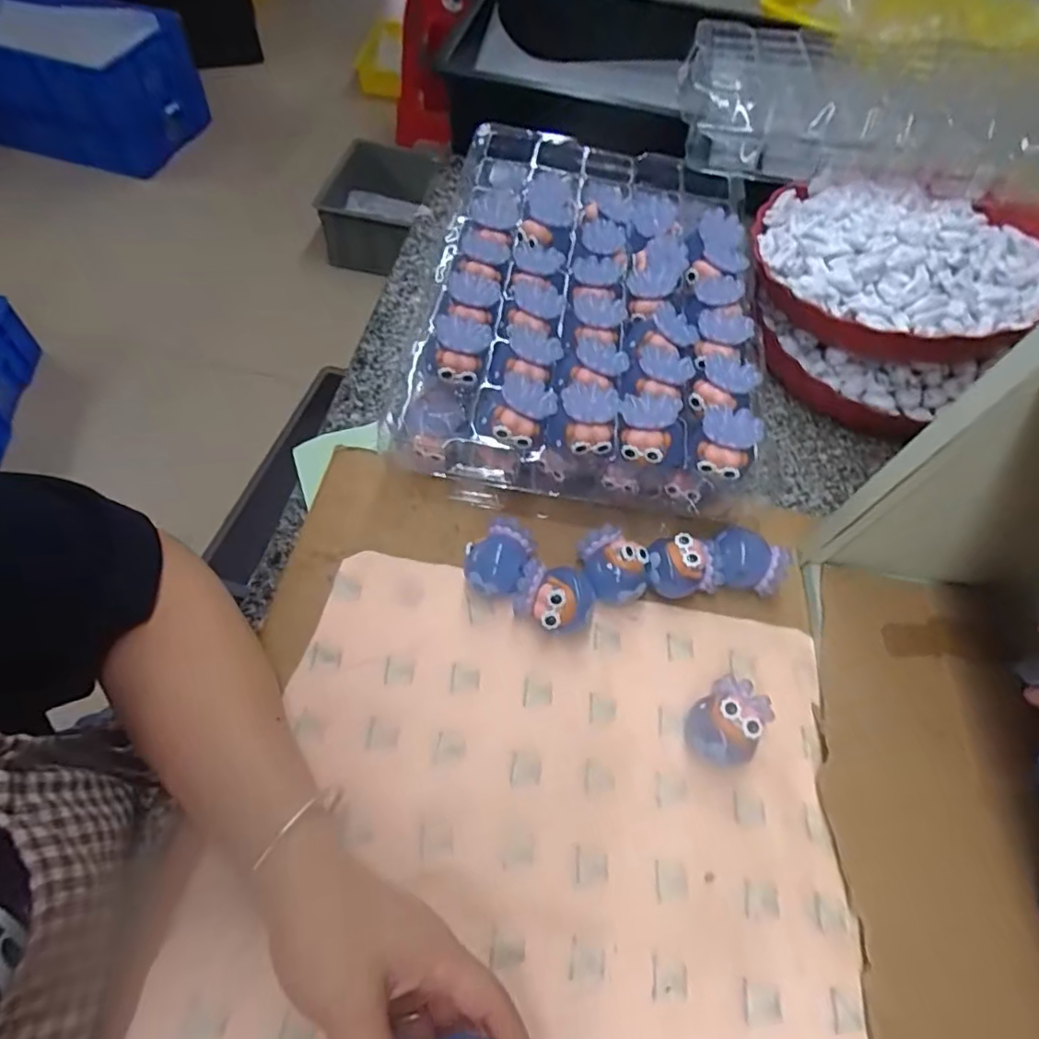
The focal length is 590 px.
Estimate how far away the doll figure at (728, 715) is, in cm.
35.2
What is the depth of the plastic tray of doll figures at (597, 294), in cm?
48.7
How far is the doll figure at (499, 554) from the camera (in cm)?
39.1
